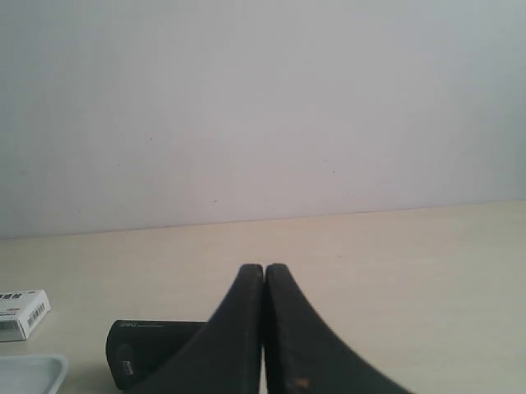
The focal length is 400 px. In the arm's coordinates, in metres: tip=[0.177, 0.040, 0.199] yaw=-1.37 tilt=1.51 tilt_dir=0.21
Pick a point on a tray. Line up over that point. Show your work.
Tray: pixel (33, 371)
Where the gripper would land: below the picture
Gap right in the picture ≈ -0.255 m
Gap up in the picture ≈ 0.204 m
Picture right, in the arm's axes = (cos(yaw), sin(yaw)) = (cos(-1.37), sin(-1.37)) = (0.199, -0.980)
Picture up, in the arm's axes = (-sin(yaw), cos(yaw)) = (0.980, 0.199)
Move = gap right × picture right + gap up × picture up = -0.255 × (0.199, -0.980) + 0.204 × (0.980, 0.199) = (0.149, 0.290) m
New position = tip + move = (0.177, 0.040) + (0.149, 0.290) = (0.326, 0.330) m
Distance to move = √(0.149² + 0.290²) = 0.326 m
Already lined up (within 0.02 m)? 0.326 ≥ 0.02, so no
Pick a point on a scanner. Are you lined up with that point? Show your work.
Scanner: pixel (145, 344)
Where the gripper would land: below the picture
Gap right in the picture ≈ -0.115 m
Gap up in the picture ≈ 0.161 m
Picture right, in the arm's axes = (cos(yaw), sin(yaw)) = (cos(-1.37), sin(-1.37)) = (0.199, -0.980)
Picture up, in the arm's axes = (-sin(yaw), cos(yaw)) = (0.980, 0.199)
Move = gap right × picture right + gap up × picture up = -0.115 × (0.199, -0.980) + 0.161 × (0.980, 0.199) = (0.135, 0.145) m
New position = tip + move = (0.177, 0.040) + (0.135, 0.145) = (0.312, 0.185) m
Distance to move = √(0.135² + 0.145²) = 0.198 m
Lined up (within 0.02 m)? 0.198 ≥ 0.02, so no
